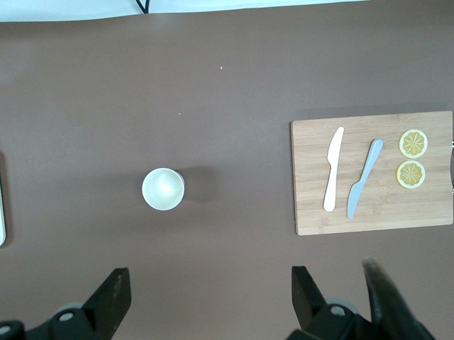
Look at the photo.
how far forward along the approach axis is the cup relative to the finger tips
396 millimetres
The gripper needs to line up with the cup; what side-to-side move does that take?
left: 118 millimetres
